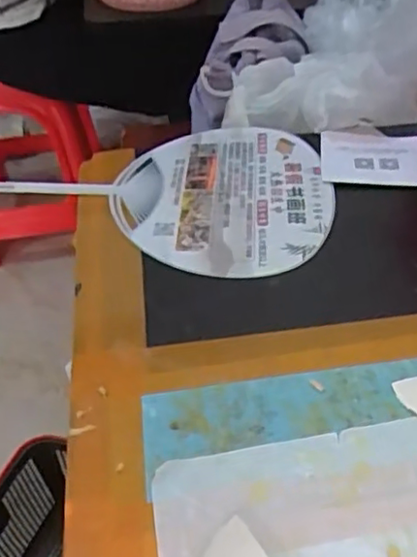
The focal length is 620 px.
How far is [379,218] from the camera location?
54.4 centimetres

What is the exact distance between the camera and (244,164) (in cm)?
61.9

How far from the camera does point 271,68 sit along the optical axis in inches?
27.80

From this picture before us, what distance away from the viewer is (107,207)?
0.58 metres

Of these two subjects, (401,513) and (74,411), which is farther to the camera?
(74,411)

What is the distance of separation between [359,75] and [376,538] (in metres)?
0.46

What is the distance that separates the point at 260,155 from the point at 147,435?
340 mm

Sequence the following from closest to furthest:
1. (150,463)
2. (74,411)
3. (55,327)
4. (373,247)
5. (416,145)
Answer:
(150,463) → (74,411) → (373,247) → (416,145) → (55,327)

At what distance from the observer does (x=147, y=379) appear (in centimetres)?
42.7

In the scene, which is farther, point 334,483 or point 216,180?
point 216,180

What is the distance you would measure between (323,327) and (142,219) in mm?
205

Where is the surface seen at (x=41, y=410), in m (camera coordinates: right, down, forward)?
(-0.365, 0.293, 1.400)

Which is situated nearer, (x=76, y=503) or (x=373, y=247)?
(x=76, y=503)

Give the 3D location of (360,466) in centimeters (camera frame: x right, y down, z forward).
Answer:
(9.1, 11.3, 36.2)

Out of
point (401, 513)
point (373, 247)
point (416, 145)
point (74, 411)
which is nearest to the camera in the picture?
point (401, 513)

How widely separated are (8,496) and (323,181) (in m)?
0.80

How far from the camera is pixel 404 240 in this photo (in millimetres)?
517

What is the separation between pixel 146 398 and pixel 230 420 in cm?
5.8

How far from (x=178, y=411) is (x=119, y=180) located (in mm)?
276

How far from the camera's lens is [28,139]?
187.7 centimetres

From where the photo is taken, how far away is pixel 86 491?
0.37 metres

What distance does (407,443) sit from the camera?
370 millimetres

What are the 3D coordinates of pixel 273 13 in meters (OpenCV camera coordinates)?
(0.088, -0.349, 0.835)
